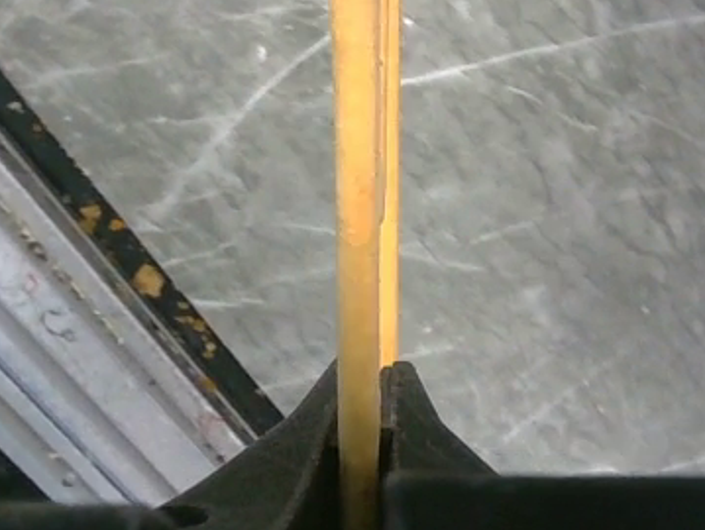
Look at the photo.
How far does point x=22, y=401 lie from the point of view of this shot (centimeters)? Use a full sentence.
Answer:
The distance from the camera to point x=22, y=401 is 35.7 centimeters.
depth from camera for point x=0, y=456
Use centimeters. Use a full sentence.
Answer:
In this image, the depth of point x=0, y=456 is roughly 36.6 centimeters.
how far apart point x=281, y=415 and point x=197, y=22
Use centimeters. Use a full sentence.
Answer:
Measured point to point, point x=281, y=415 and point x=197, y=22 are 18.3 centimeters apart.
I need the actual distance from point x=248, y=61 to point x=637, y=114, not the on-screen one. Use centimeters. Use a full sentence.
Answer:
Taking depth into account, point x=248, y=61 and point x=637, y=114 are 17.3 centimeters apart.
